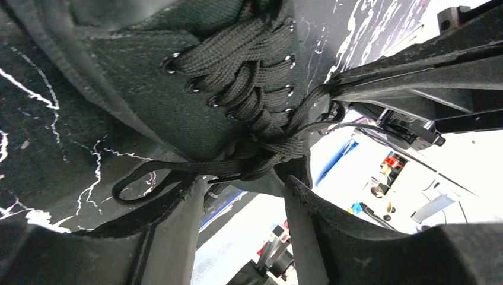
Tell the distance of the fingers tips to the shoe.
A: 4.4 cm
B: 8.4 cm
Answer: B
